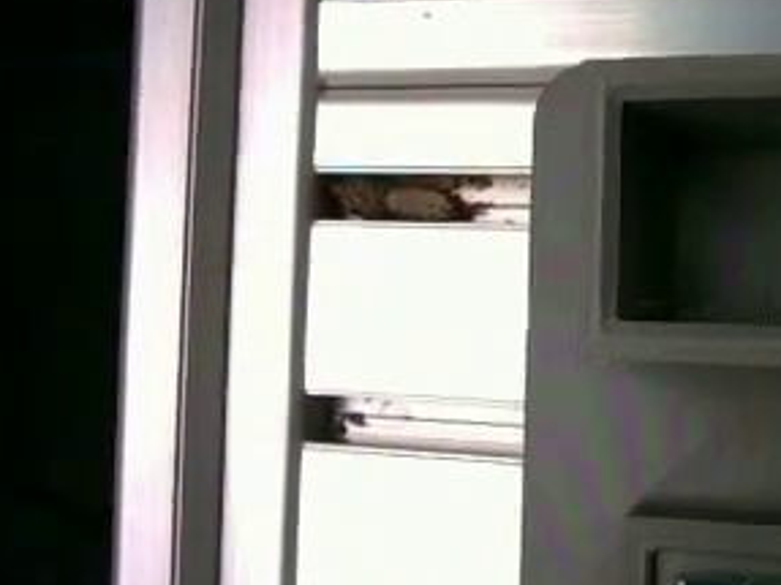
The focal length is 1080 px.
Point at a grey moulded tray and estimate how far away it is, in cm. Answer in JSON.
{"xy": [676, 129], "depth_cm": 15.2}
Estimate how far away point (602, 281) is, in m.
0.137
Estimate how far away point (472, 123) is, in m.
0.185
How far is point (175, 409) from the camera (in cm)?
19.4
